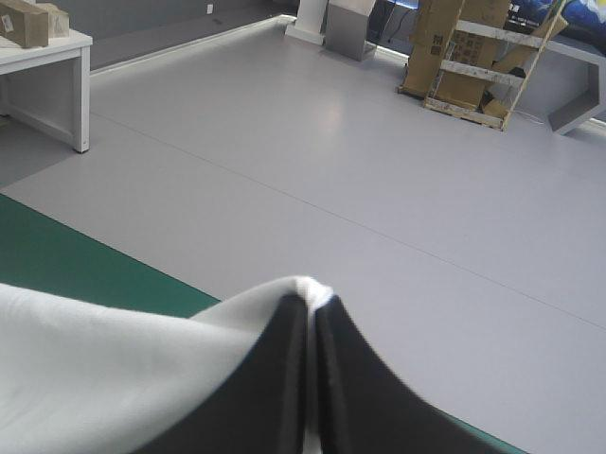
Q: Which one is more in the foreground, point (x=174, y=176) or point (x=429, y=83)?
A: point (x=174, y=176)
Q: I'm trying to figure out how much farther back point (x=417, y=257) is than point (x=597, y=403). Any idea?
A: around 50 centimetres
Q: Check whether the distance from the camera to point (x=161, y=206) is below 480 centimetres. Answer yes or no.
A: yes
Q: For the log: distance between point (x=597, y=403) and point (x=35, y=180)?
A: around 244 centimetres
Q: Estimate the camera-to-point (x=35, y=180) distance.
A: around 211 centimetres
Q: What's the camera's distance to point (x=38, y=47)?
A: around 190 centimetres
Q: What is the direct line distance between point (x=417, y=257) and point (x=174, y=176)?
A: around 126 centimetres
